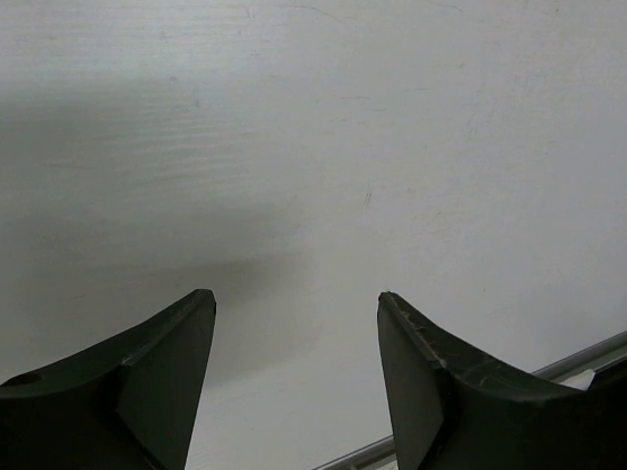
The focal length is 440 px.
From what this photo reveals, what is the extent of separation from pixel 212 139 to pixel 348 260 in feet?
0.322

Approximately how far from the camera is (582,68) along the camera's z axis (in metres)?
0.258

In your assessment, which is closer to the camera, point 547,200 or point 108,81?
point 108,81

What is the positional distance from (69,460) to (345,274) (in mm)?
185

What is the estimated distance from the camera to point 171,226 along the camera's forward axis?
0.182 m

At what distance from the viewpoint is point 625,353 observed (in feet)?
1.618

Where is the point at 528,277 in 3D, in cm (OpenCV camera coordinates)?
(16.0, 3.2, 32.8)

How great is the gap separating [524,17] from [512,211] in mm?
115

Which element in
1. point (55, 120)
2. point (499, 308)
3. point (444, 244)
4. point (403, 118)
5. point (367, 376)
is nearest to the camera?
point (55, 120)

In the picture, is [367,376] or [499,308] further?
[499,308]

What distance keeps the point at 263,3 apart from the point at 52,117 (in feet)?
0.276

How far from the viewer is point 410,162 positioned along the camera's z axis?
22.6 cm

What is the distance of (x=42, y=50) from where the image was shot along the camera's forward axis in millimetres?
138

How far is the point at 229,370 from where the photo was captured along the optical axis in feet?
0.755

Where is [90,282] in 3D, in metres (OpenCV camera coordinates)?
(-0.090, 0.019, 0.176)

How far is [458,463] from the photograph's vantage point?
0.069m

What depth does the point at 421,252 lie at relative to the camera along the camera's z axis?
0.260 meters

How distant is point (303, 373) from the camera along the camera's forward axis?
258mm

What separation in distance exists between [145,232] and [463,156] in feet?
0.551

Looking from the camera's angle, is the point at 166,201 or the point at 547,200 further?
the point at 547,200

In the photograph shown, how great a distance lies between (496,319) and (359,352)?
12.6 centimetres

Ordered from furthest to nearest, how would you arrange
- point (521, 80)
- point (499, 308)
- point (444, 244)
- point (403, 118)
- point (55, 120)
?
point (499, 308)
point (444, 244)
point (521, 80)
point (403, 118)
point (55, 120)

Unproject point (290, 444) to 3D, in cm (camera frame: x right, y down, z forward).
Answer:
(-1.5, 13.7, 28.2)
